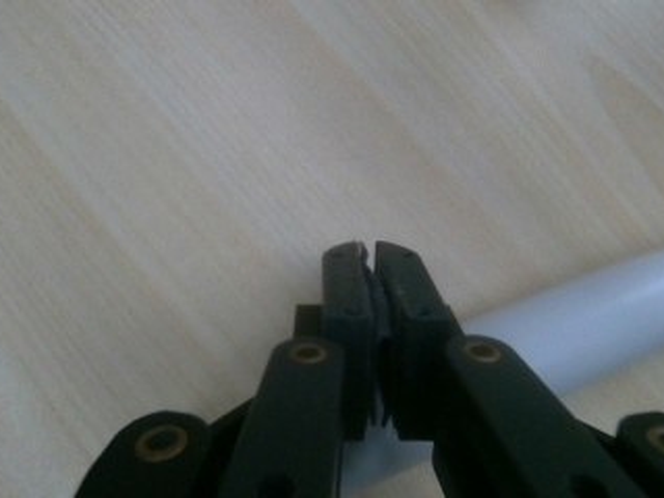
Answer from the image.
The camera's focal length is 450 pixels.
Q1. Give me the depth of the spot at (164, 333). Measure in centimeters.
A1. 11.7cm

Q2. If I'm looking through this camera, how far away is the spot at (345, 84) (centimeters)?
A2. 13.5cm

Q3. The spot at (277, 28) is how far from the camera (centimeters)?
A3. 13.5cm

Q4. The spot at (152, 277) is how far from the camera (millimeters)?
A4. 119mm

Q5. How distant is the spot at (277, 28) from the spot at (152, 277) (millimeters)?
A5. 82mm

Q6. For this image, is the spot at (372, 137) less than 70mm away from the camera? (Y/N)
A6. N

